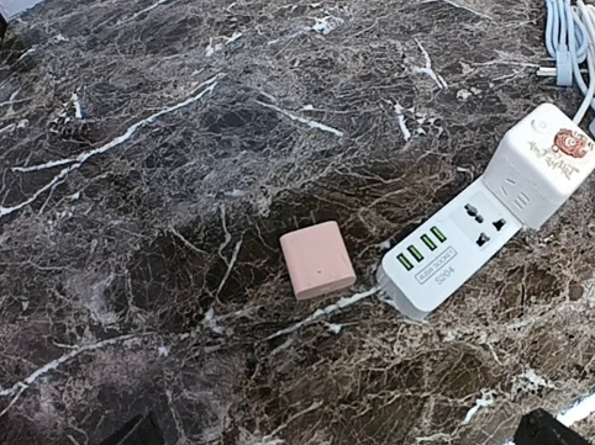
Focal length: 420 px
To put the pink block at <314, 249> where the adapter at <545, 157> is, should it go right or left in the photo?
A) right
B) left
A
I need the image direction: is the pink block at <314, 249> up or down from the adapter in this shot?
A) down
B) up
A
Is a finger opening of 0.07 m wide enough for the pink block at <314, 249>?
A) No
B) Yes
B
